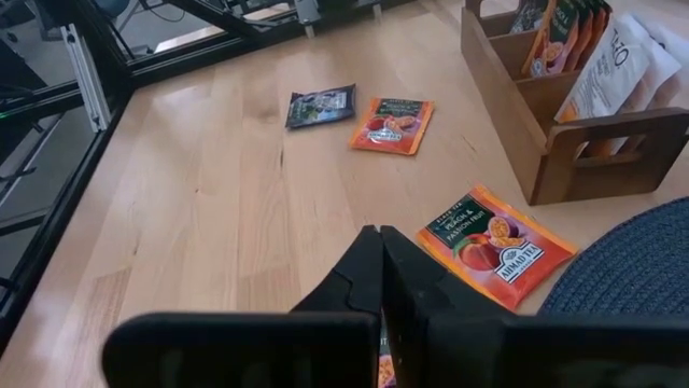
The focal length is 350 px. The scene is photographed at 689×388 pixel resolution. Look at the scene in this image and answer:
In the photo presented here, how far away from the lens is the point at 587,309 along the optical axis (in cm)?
18.6

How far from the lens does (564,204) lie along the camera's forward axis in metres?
0.235

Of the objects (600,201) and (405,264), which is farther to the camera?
(600,201)

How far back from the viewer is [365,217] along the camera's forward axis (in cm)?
26.8

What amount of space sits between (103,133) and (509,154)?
0.495 m

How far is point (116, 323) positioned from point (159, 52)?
46.8 centimetres

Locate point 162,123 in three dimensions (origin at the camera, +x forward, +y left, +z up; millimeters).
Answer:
(452, 234, 90)

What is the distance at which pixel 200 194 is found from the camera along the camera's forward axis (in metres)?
0.332

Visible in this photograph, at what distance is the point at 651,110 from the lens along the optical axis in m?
0.188

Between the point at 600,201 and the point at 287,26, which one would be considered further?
the point at 287,26

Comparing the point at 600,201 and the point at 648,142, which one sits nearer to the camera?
the point at 648,142

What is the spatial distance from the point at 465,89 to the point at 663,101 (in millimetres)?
179

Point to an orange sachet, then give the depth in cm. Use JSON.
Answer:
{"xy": [494, 247], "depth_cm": 22.3}

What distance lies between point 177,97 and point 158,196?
0.700 ft

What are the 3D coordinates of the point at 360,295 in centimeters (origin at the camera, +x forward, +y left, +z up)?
(6.6, -0.3, -2.0)

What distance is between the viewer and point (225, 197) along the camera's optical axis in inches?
12.60

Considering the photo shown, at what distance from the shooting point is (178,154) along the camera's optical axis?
0.391 meters

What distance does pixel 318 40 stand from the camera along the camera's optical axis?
519mm
